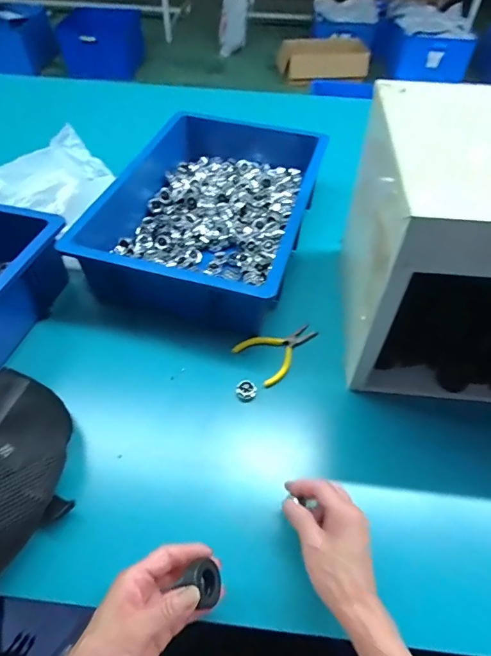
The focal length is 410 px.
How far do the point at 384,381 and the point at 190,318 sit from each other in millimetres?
284

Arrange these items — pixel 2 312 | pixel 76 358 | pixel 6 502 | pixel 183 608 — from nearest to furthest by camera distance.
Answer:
pixel 183 608 → pixel 6 502 → pixel 2 312 → pixel 76 358

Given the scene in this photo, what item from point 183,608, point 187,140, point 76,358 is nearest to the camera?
point 183,608

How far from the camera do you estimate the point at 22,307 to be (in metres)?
0.57

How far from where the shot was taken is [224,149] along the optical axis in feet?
2.78

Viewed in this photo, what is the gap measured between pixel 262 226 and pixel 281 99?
0.68 meters

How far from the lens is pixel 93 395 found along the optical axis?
568mm

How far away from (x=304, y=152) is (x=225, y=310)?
0.43 metres

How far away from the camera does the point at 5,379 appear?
0.48m

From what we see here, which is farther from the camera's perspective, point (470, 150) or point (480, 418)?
point (480, 418)

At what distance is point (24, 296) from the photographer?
22.22 inches

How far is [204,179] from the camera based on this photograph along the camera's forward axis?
0.81 meters

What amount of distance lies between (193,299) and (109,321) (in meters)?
0.14

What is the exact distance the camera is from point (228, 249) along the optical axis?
2.306 feet

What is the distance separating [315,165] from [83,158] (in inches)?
19.64

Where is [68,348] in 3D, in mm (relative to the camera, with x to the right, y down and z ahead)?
(-260, 31, 597)

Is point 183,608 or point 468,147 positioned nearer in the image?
point 183,608

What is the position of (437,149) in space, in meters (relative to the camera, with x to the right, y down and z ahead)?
(0.198, -0.184, 0.420)

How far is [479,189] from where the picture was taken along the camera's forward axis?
36.3cm

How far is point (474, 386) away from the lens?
1.778ft

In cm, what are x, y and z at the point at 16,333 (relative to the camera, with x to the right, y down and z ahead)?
(-32.2, 0.8, 57.2)

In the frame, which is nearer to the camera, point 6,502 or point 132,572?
point 132,572

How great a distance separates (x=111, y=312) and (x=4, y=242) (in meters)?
0.34
